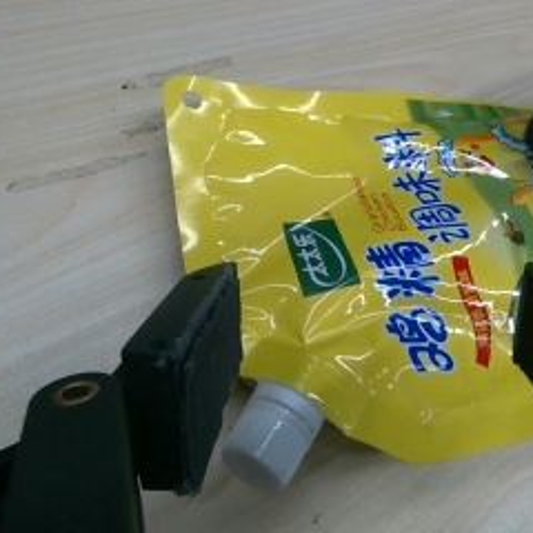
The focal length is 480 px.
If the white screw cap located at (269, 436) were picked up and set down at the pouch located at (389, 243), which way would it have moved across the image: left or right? right
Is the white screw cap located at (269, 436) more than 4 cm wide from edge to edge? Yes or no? no
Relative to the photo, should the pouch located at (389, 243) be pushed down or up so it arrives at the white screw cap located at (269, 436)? down
